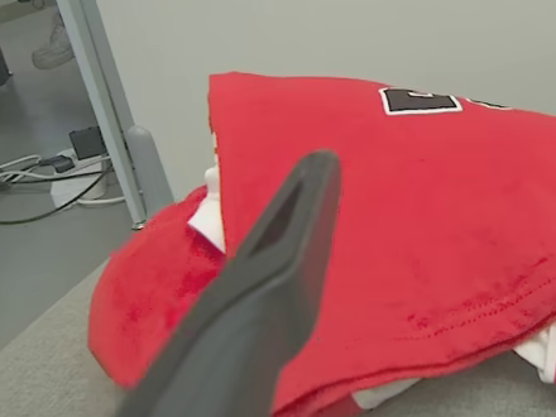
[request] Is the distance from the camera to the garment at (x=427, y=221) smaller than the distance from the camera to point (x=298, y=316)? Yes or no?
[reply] No.
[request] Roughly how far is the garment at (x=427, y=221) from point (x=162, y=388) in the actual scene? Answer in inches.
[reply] Close to 8.6 in.
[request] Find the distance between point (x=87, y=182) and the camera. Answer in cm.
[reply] Close to 139.5 cm.
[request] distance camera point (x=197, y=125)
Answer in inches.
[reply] It's roughly 37.1 in from the lens.
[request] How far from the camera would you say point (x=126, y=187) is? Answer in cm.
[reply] Approximately 115.0 cm.
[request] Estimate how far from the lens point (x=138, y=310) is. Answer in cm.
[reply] Point (x=138, y=310) sits about 31.7 cm away.
